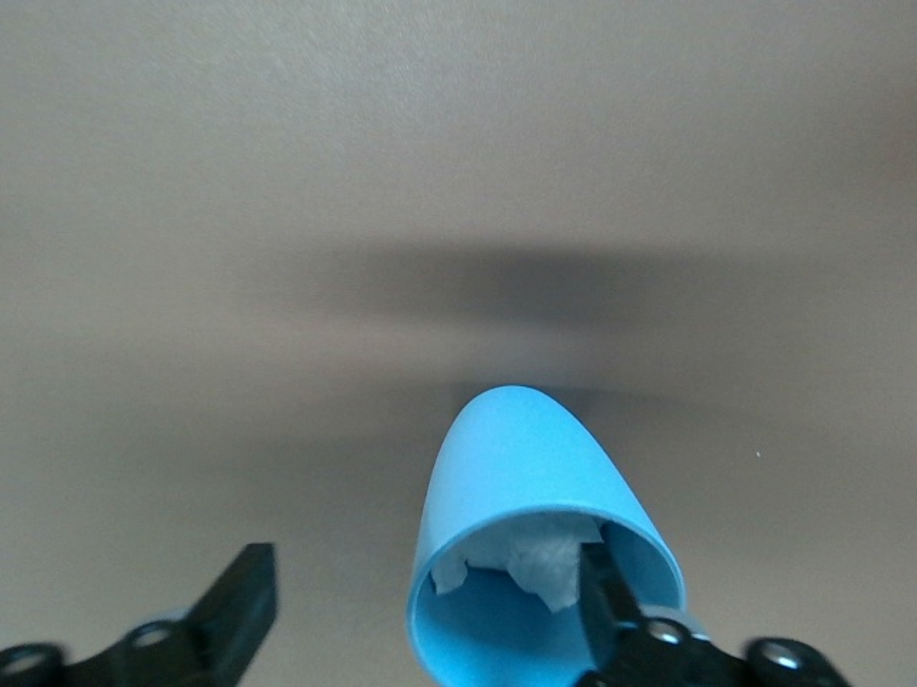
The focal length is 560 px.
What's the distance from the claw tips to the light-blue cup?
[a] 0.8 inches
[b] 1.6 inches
[b]
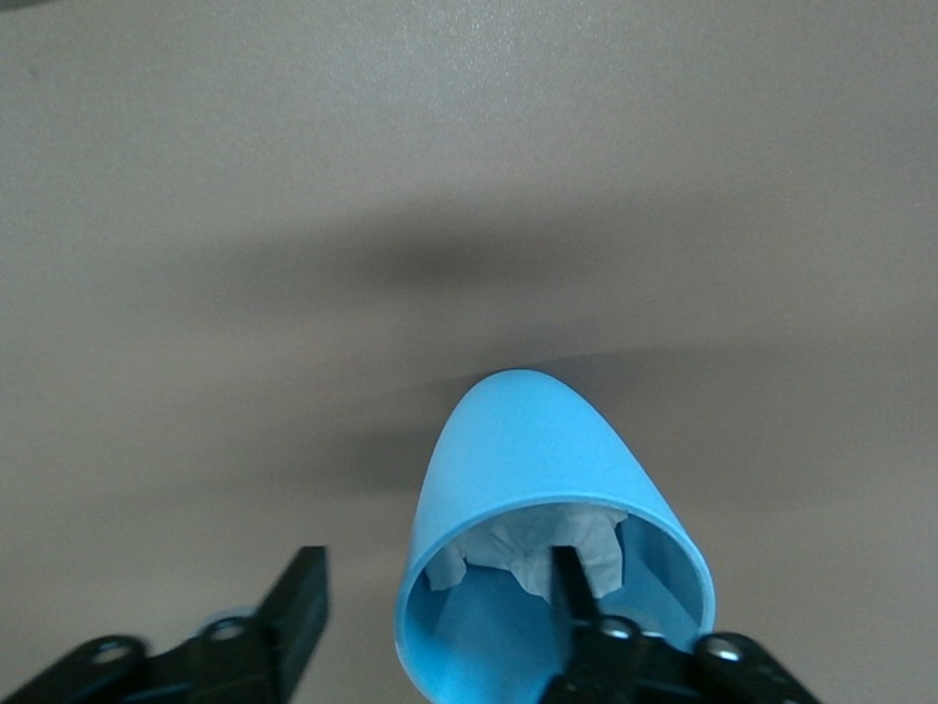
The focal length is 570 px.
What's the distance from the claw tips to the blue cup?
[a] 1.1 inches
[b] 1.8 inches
[b]
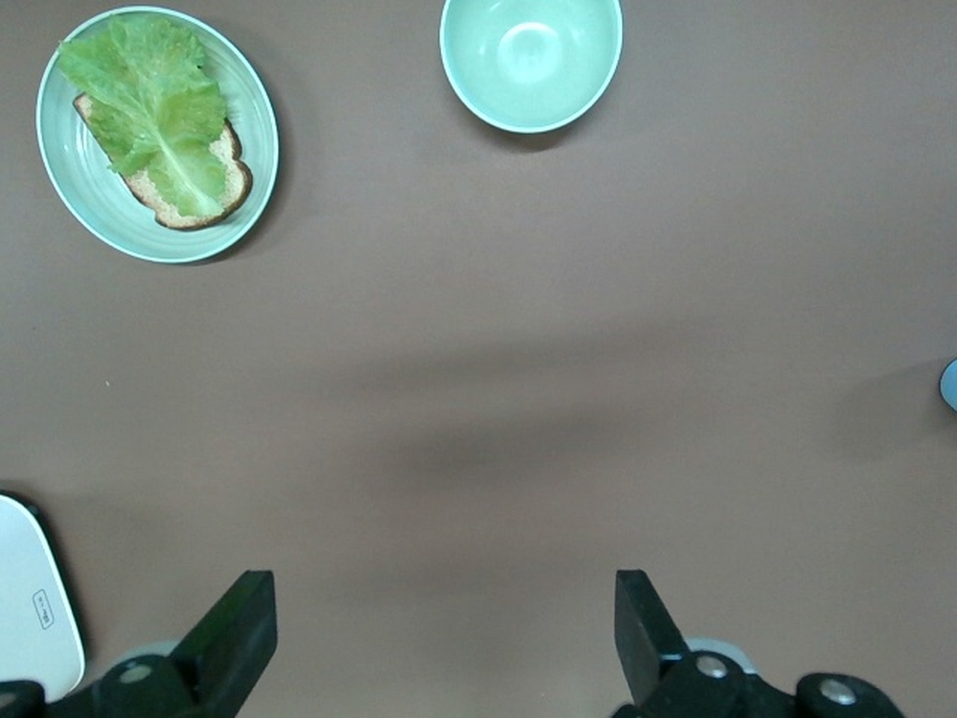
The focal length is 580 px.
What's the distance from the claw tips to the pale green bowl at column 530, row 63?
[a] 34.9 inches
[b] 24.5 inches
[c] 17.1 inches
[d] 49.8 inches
[c]
